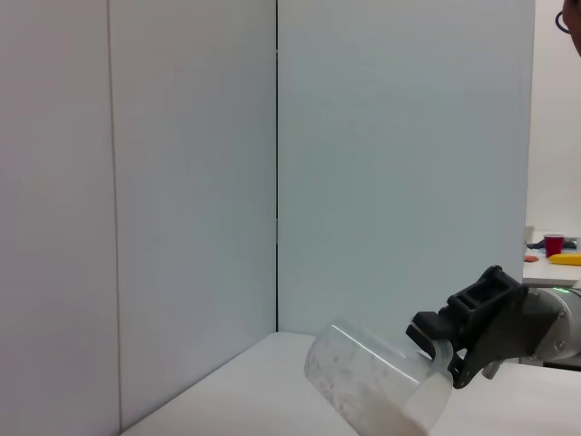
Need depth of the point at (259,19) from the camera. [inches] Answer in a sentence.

From the lens, the point at (259,19) is about 33.6 inches away.

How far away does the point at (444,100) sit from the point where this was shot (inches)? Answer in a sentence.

Seen from the camera, the point at (444,100) lies at a depth of 32.4 inches.

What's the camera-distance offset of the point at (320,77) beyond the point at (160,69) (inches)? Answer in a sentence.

The camera's distance to the point at (320,77) is greater than its distance to the point at (160,69) by 9.9 inches.

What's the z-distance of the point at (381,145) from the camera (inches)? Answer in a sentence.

In this image, the depth of the point at (381,145) is roughly 34.2 inches.

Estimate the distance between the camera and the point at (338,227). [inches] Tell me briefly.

The camera depth at the point at (338,227) is 36.1 inches.

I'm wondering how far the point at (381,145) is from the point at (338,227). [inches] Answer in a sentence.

A straight line from the point at (338,227) to the point at (381,145) would be 6.0 inches long.

